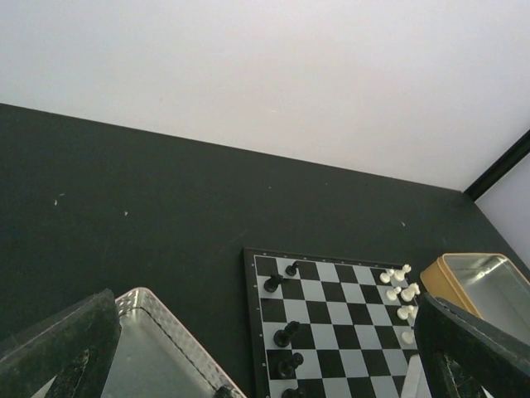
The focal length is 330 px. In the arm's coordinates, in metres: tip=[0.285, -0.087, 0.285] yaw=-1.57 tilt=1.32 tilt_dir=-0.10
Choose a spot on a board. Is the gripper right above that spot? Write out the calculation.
Board: pixel (352, 348)
Where the gripper would land: below the image
Error right in the image ≈ 0.207 m
Error up in the image ≈ 0.131 m
Image right, in the arm's axes = (cos(yaw), sin(yaw)) = (cos(-1.57), sin(-1.57)) = (0.001, -1.000)
Image up, in the arm's axes = (-sin(yaw), cos(yaw)) = (1.000, 0.001)
Move = error right × image right + error up × image up = 0.207 × (0.001, -1.000) + 0.131 × (1.000, 0.001) = (0.131, -0.207) m
Goal = tip + move = (0.285, -0.087) + (0.131, -0.207) = (0.416, -0.294) m
Distance to move = √(0.131² + (-0.207)²) = 0.245 m
Lined up (within 0.02 m)? 0.245 ≥ 0.02, so no
